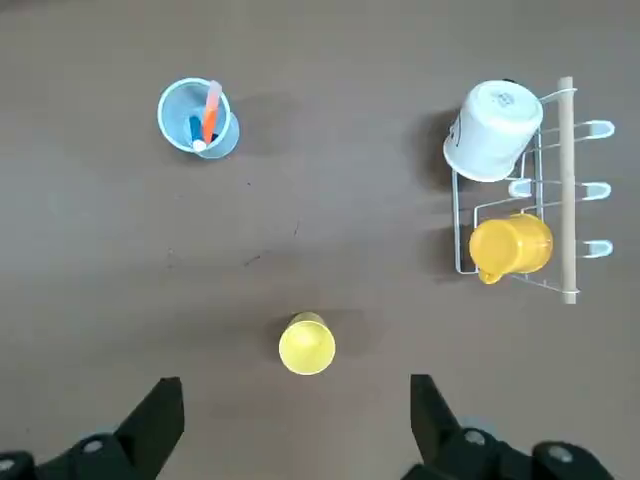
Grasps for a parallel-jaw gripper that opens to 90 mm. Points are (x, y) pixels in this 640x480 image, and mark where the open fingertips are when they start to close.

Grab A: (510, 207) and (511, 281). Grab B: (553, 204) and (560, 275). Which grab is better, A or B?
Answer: A

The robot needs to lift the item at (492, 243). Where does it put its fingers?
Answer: [[515, 208], [515, 281]]

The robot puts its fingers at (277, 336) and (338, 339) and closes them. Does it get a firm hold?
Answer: Yes

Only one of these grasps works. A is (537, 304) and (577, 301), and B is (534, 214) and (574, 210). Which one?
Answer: B

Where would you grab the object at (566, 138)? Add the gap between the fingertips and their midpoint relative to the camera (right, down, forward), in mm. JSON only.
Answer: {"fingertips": [[531, 202], [576, 196]], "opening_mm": 55, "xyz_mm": [273, -50, 450]}

